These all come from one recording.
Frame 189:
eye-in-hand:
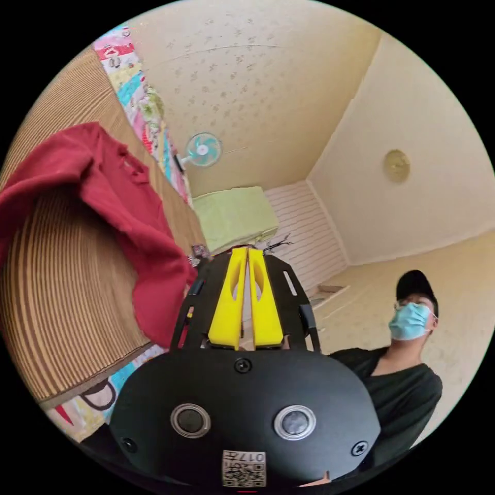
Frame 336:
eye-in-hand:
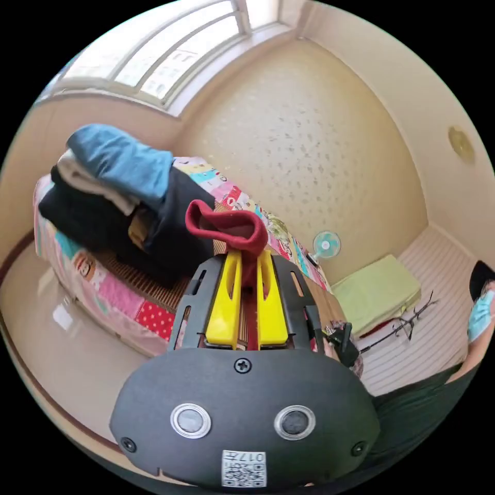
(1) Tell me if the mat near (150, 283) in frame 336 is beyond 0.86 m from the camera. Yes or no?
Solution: No
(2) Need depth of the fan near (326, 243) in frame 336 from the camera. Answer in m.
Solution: 1.89
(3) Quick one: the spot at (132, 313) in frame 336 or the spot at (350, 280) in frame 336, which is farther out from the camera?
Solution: spot at (350, 280) in frame 336
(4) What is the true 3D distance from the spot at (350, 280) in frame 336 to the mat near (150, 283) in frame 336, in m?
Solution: 3.13
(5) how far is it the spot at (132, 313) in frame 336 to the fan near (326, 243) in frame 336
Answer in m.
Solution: 2.14
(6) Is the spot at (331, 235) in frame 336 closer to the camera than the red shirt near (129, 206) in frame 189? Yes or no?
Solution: No
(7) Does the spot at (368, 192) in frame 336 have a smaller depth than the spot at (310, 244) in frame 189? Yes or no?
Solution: Yes
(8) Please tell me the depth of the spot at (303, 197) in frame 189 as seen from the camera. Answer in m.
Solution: 3.56
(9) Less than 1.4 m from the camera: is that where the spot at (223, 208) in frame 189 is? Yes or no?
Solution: No
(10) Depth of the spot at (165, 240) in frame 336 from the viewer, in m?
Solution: 0.31
